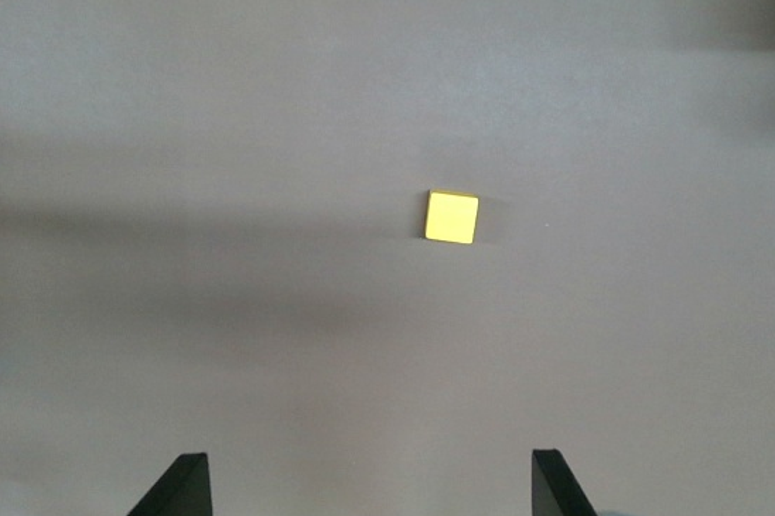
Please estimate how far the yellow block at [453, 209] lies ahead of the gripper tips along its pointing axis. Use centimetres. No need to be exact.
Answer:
Approximately 42 centimetres.
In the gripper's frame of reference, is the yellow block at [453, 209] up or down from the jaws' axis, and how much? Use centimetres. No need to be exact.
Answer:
Move 7 centimetres up.
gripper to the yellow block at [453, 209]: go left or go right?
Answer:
My answer: right.
